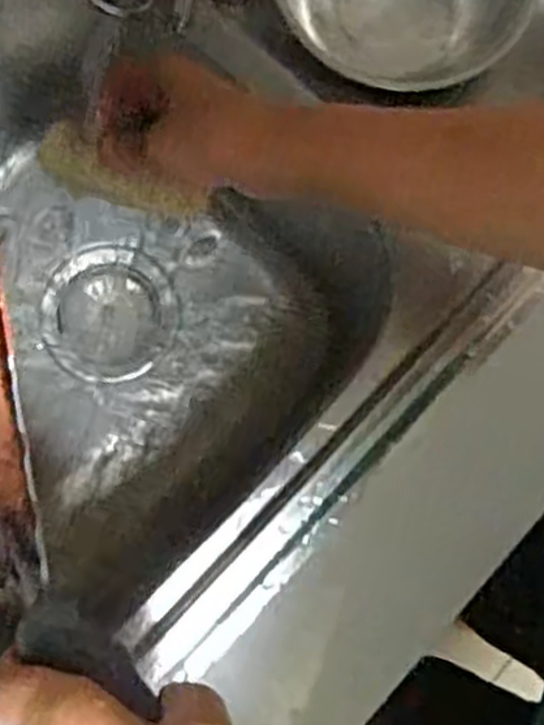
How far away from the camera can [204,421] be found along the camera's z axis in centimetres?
70.8

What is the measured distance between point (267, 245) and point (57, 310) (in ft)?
0.582

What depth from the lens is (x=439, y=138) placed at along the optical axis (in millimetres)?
422

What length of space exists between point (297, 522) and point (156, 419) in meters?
0.227

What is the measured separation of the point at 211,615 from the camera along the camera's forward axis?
49.5cm

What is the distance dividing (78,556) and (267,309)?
0.235 meters

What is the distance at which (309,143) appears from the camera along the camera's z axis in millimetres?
439

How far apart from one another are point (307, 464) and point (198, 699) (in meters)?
0.209

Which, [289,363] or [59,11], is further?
[289,363]

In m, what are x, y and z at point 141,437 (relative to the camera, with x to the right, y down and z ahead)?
(-0.102, 0.057, 0.699)

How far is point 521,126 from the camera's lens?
0.407 meters

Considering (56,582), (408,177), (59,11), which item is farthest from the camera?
(56,582)

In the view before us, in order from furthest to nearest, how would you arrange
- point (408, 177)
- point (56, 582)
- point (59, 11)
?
point (56, 582) > point (59, 11) > point (408, 177)

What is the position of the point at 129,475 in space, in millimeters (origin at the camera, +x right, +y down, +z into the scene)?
(-110, 85, 692)

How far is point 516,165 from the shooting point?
0.403 metres

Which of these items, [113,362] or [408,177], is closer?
[408,177]

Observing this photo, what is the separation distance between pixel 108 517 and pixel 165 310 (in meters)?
0.167

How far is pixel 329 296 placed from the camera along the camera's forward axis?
2.337 feet

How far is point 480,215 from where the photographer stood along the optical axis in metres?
0.418

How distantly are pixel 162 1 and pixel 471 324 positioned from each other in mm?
261

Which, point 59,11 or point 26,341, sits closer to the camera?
point 59,11

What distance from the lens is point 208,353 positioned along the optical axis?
71.3 cm

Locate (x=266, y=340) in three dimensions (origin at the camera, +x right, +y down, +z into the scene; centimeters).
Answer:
(-0.6, -1.9, 71.5)
